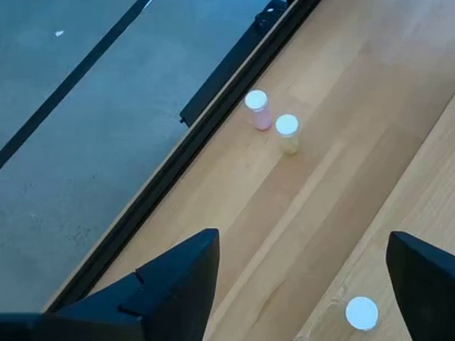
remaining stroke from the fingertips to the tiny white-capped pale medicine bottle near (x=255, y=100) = 35.3 cm.
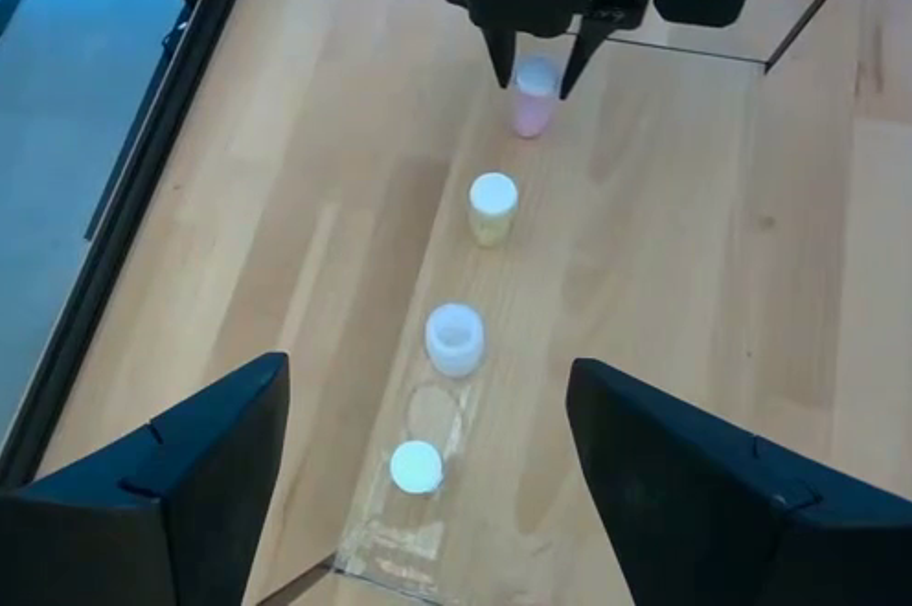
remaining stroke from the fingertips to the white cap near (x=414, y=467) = 15.9 cm.
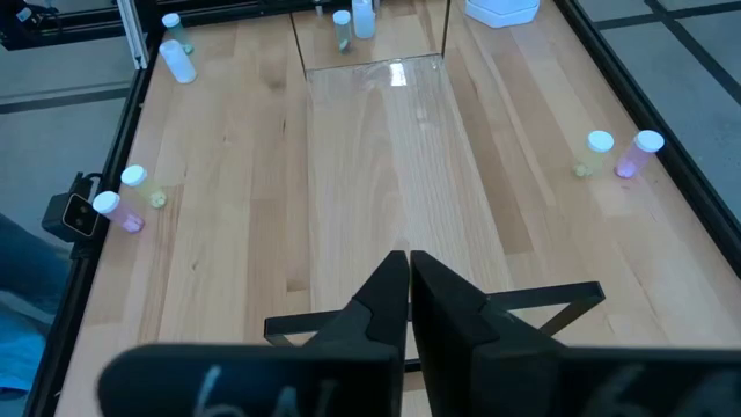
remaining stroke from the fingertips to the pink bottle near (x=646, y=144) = 31.9 cm.
